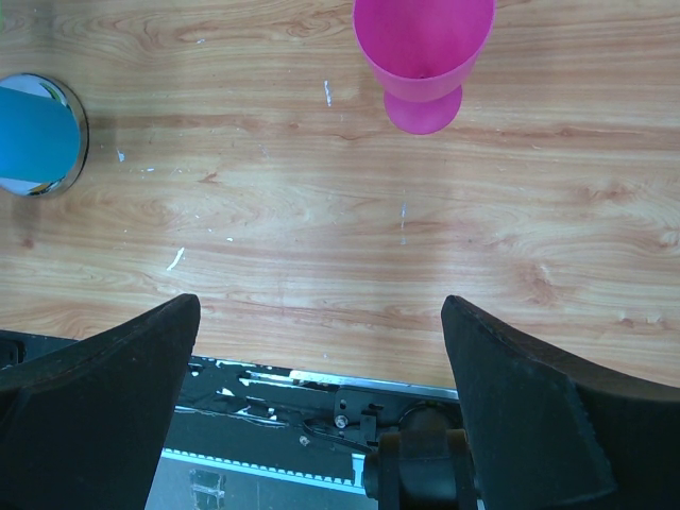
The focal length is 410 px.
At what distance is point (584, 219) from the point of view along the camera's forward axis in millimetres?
382

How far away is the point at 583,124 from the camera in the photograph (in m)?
0.376

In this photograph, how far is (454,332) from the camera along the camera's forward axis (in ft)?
0.450

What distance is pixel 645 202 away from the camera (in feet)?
1.216

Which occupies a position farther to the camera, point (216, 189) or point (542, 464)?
point (216, 189)

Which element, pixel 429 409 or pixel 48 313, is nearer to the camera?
pixel 429 409

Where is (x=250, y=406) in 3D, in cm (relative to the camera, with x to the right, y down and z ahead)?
(-9.8, 17.4, 46.6)

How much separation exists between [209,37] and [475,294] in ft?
1.280

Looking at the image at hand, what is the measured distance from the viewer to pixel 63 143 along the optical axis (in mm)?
388

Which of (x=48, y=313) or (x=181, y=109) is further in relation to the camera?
(x=48, y=313)

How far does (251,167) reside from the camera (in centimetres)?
44.6

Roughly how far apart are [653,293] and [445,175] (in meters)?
0.218

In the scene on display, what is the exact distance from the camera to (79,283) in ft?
1.650

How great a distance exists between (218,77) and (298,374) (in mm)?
335

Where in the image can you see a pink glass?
(423,53)

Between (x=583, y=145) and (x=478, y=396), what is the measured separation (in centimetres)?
35.3

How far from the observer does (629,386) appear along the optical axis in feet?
0.231

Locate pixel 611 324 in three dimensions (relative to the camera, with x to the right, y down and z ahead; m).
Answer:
(0.257, 0.068, 0.384)
